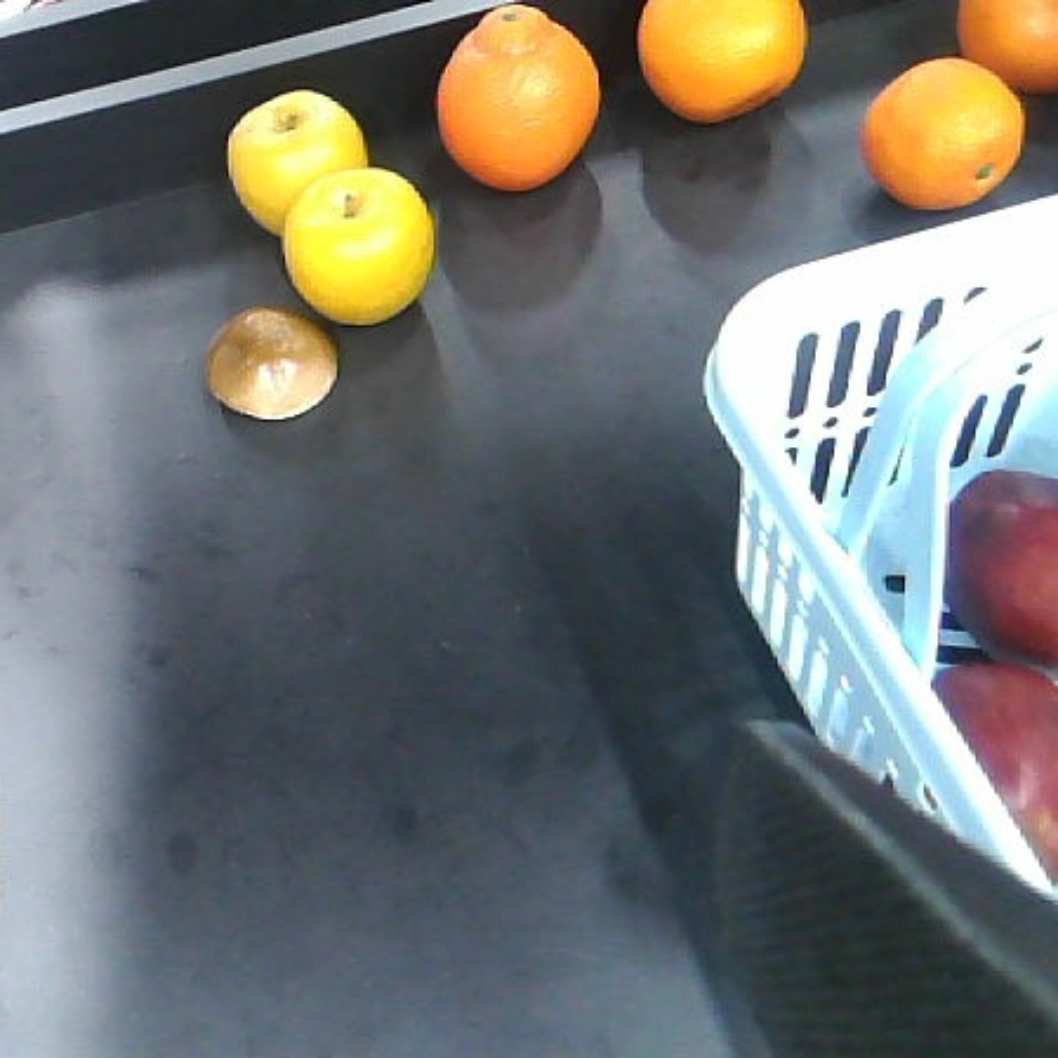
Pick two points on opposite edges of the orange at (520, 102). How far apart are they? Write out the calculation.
Physical size ≈ 8.8 cm
Edges: (451, 57), (583, 144)
Apparent size = sqrt((583 - 451)^2 + (144 - 57)^2) = 158 px
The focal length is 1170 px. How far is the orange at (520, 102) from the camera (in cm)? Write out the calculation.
Distance = focal length * physical size / apparent size = 1170 * 8.8 / 158 = 65.2 cm
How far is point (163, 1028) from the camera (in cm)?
44.3
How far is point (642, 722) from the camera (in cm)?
48.7
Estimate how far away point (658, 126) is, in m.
0.710
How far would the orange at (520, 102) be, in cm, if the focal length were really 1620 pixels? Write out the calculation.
Distance = focal length * physical size / apparent size = 1620 * 8.8 / 158 = 90.2 cm
